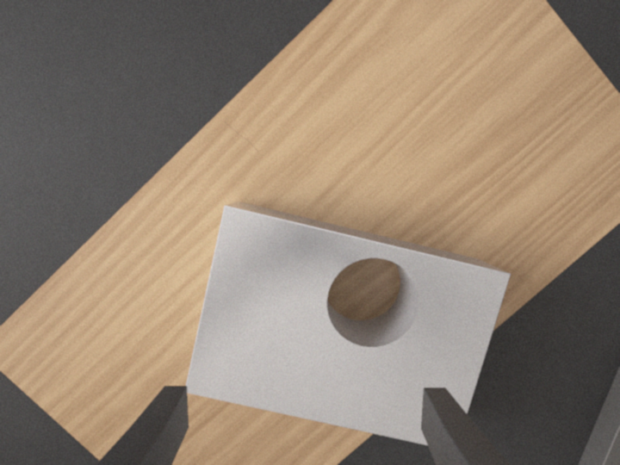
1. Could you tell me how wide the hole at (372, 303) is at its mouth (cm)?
4.5
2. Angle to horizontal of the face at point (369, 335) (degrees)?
90
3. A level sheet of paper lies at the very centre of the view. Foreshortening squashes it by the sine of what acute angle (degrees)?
82
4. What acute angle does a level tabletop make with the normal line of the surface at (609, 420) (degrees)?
0
